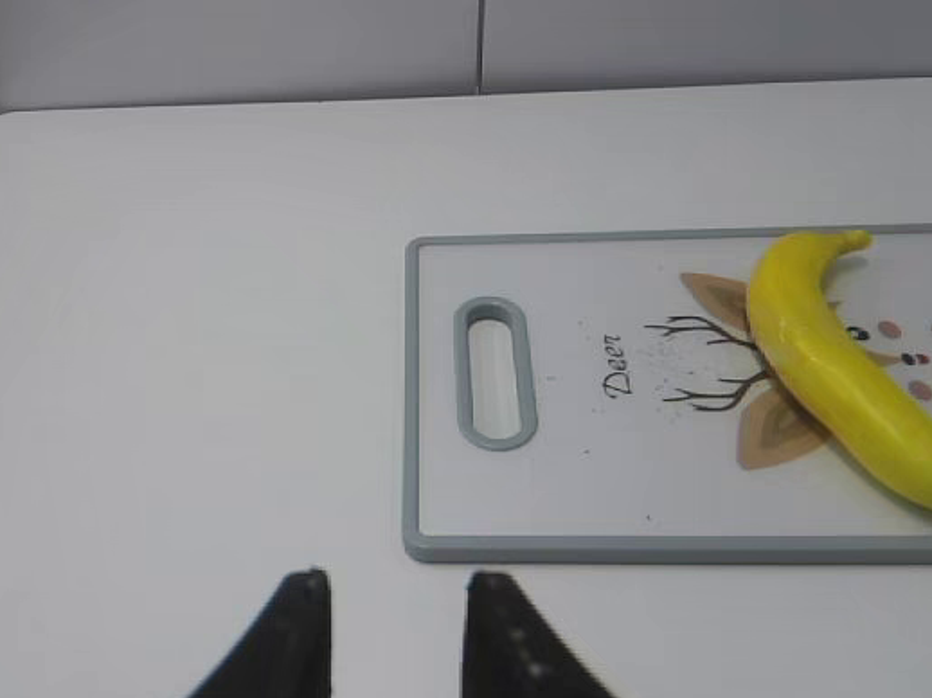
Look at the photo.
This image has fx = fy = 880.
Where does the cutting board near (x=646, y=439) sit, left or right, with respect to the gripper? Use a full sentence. Measured against the claw, the cutting board near (x=646, y=439) lies right.
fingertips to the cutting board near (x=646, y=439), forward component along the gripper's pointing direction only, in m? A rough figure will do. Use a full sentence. For the fingertips to be even with the cutting board near (x=646, y=439), the arm must advance 0.30 m.
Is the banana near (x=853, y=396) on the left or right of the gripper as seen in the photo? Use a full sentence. To reach the banana near (x=853, y=396), the hand has to go right.
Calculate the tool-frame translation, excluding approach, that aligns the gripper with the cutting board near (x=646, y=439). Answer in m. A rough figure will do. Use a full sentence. Aligning the claw with the cutting board near (x=646, y=439) in the tool frame takes 0.13 m right and 0.09 m down.
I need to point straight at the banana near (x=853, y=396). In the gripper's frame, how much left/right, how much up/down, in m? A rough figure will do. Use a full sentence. In the end effector's frame, pointing the fingers straight at the banana near (x=853, y=396) calls for a shift of 0.21 m right and 0.07 m down.
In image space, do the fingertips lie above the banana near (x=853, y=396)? No.
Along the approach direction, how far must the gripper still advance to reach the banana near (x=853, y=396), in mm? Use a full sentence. Counting only the direction the gripper points, the banana near (x=853, y=396) is ahead of the jaw tips by 281 mm.
